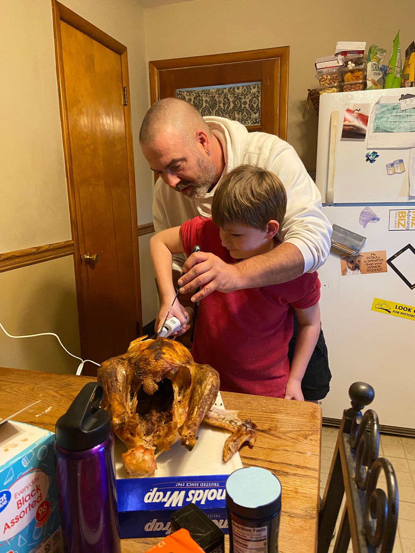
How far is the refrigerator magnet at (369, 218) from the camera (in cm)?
196.8
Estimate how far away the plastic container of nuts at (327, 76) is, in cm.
200.8
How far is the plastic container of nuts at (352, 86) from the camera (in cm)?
194.9
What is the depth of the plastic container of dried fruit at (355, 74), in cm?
195.3
